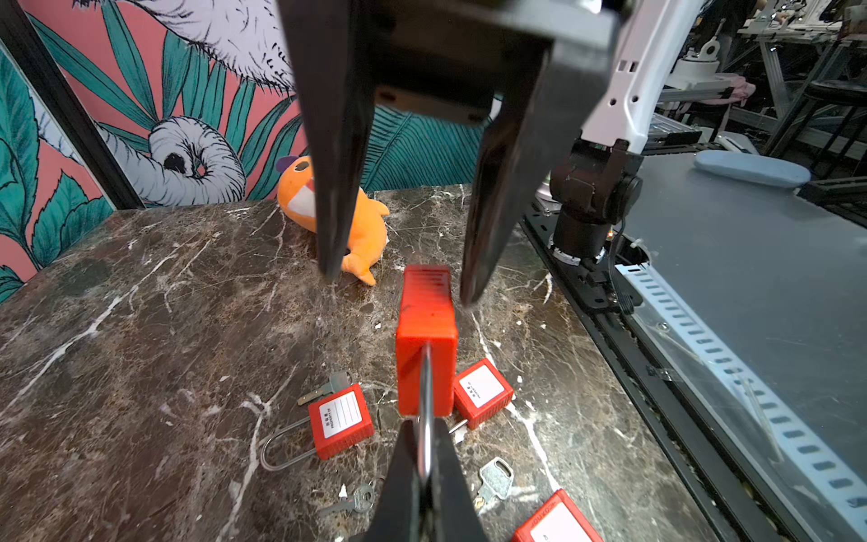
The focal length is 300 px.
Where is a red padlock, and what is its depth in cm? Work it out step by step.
Location: (426, 329)
Opposite edges: (395, 340), (458, 341)
Size in the image = √((458 - 395)² + (341 - 340)²) = 63 px
Real size ≈ 2.0 cm
Depth = focal length × real size / size in the image = 300 × 2.0 / 63 = 9.5 cm
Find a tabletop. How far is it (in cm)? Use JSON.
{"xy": [140, 305], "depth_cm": 37.8}
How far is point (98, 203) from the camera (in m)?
0.563
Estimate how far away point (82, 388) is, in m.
0.295
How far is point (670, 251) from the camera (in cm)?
42.9
